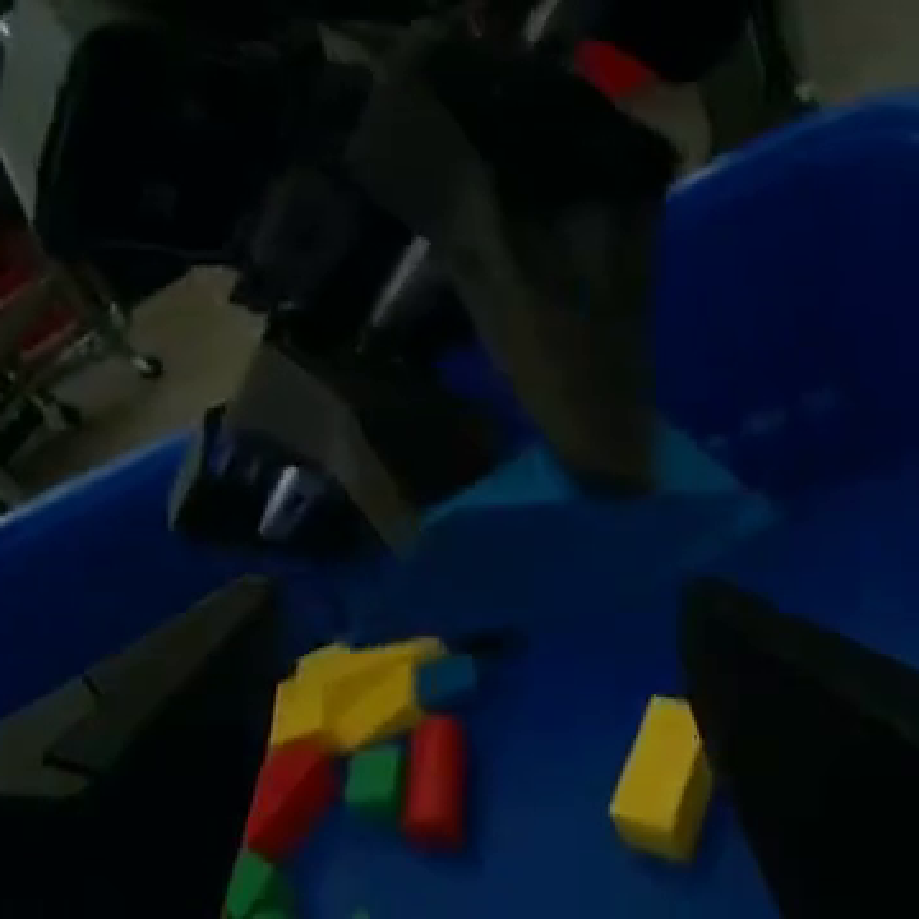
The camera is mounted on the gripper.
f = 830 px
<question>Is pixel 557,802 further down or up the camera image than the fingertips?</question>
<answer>down</answer>
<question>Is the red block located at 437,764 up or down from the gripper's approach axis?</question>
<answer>down</answer>
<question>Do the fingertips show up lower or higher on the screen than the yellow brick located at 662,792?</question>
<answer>higher</answer>
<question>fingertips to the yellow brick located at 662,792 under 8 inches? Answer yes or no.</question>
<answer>no</answer>
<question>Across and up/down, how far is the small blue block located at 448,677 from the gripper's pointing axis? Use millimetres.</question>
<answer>right 6 millimetres / down 220 millimetres</answer>
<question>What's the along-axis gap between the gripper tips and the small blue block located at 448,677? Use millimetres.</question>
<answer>307 millimetres</answer>
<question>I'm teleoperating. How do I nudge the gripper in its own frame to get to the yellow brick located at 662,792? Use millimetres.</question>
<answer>right 97 millimetres / down 202 millimetres / forward 194 millimetres</answer>
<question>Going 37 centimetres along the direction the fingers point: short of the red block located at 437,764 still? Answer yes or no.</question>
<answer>no</answer>
